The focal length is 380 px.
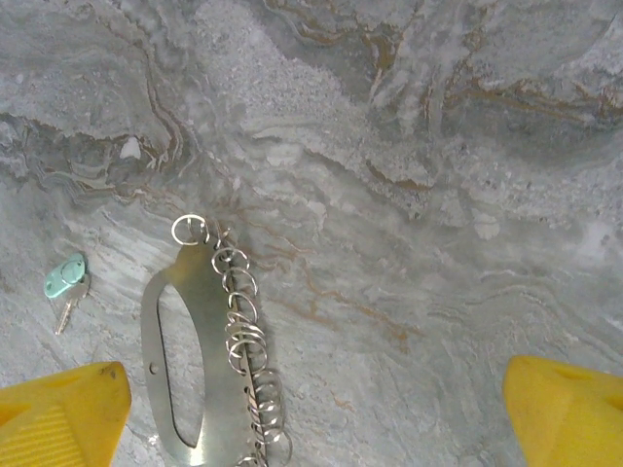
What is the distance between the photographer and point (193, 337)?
245 mm

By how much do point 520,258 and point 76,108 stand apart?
356mm

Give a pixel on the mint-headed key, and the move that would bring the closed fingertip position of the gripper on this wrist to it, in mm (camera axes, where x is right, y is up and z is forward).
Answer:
[64,277], offset (-194, 1, 200)

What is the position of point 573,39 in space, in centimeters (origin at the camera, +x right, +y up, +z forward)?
(13.0, 9.7, 18.7)

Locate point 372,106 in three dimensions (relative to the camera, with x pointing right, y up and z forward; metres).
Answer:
(0.035, 0.075, 0.222)

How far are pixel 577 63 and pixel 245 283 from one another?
0.21 m

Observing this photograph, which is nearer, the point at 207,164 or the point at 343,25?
the point at 343,25

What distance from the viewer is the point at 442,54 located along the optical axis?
0.692 feet

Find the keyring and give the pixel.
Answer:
(195, 360)

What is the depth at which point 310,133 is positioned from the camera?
23.5cm

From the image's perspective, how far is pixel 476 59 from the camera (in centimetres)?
20.3

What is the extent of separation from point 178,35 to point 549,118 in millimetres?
263

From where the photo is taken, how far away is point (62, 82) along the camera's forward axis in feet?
1.11

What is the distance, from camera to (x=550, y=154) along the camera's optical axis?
18.3 cm

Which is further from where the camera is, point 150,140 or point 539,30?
point 150,140

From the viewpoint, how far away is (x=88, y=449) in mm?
79

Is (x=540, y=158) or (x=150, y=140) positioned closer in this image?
(x=540, y=158)

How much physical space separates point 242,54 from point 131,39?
11.7 centimetres

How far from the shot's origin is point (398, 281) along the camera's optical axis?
0.20 metres
